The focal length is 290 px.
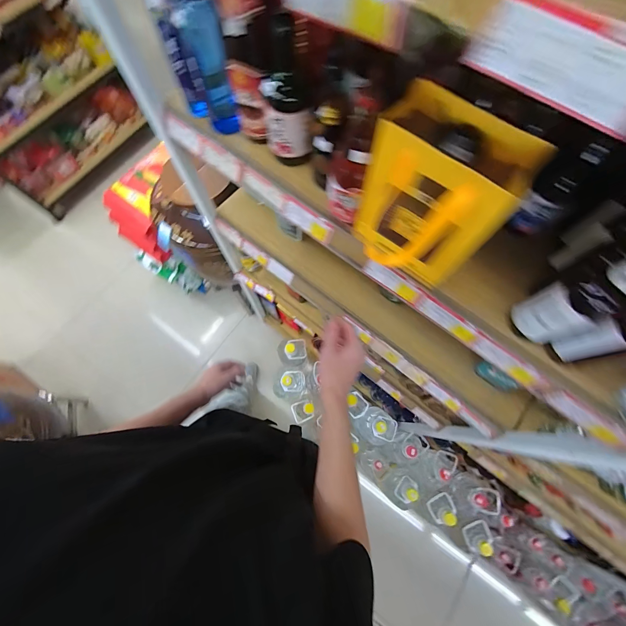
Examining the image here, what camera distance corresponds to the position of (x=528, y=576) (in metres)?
1.140

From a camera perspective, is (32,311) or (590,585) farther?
(32,311)

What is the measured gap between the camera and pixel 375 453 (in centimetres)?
131.1

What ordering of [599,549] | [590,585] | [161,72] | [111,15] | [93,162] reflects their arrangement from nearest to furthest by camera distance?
[111,15] → [161,72] → [599,549] → [590,585] → [93,162]

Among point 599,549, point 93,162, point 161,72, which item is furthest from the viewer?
point 93,162

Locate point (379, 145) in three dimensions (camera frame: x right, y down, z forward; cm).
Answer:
(6.7, -16.7, 29.5)

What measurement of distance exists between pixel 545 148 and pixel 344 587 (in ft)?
1.435

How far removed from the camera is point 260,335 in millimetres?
1680

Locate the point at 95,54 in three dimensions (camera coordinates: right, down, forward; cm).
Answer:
(-114.4, -136.3, 155.4)

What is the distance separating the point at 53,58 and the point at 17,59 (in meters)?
0.199

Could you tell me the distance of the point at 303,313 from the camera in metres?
1.051

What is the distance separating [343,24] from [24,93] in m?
2.141

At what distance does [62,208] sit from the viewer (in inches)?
75.32

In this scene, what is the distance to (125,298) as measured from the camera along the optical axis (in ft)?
6.983

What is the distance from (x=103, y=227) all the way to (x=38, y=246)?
0.428 meters

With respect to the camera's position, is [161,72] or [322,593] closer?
[322,593]

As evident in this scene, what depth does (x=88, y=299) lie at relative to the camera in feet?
6.722

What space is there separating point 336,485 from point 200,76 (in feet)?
1.983

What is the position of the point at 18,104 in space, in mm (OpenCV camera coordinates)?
(-1470, -1040, 1472)

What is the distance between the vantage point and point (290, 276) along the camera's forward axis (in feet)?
2.480

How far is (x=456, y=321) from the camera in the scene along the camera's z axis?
1.346 feet

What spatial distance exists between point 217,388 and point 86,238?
1.982 metres

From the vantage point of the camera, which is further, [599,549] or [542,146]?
[599,549]
